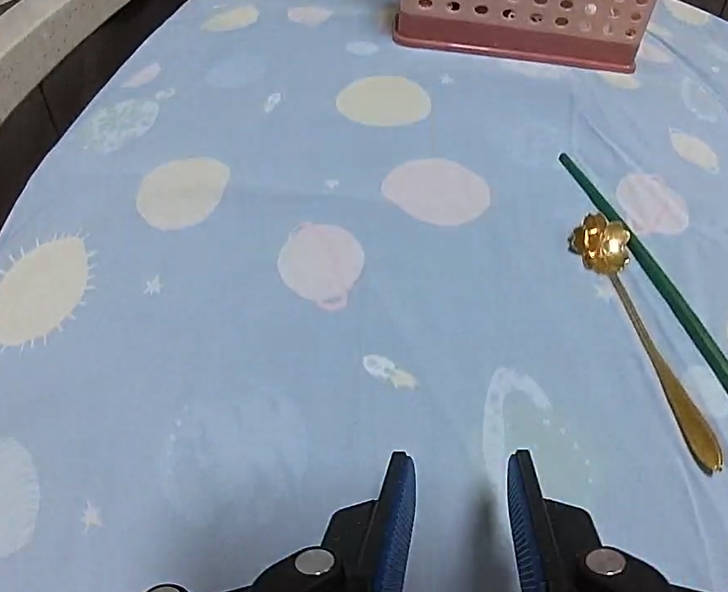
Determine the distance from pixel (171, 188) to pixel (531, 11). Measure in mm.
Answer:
252 millimeters
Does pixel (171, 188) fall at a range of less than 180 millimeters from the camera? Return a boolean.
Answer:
False
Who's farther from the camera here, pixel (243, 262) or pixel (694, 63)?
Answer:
Pixel (694, 63)
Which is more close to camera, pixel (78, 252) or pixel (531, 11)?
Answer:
Pixel (78, 252)
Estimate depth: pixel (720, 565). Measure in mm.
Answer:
120 millimeters
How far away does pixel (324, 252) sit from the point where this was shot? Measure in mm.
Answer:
205 millimeters
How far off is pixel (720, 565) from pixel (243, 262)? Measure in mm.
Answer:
211 millimeters
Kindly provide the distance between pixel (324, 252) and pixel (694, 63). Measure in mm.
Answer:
380 millimeters
